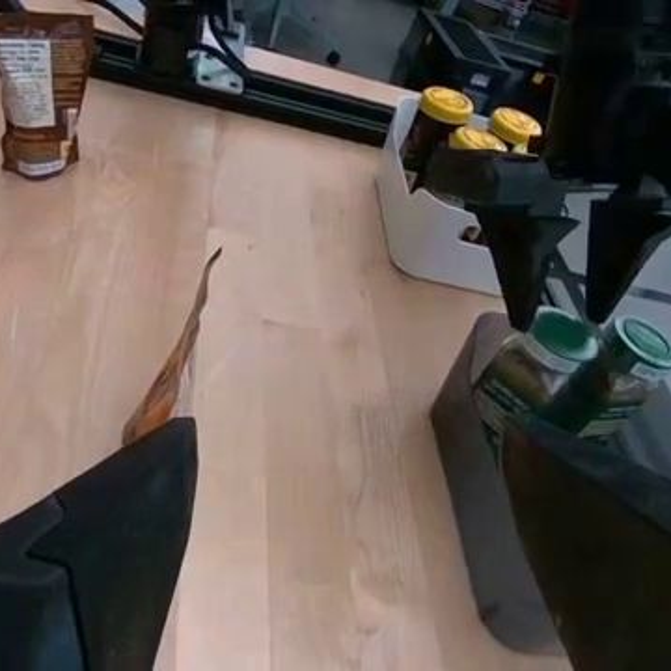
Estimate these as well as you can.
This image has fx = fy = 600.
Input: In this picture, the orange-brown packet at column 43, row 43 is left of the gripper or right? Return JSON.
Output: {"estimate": "left"}
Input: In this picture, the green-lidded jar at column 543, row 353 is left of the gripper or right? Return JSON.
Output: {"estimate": "right"}
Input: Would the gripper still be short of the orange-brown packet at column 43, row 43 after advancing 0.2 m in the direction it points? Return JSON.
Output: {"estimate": true}
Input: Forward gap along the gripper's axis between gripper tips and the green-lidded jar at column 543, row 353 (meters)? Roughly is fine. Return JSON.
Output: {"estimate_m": 0.22}
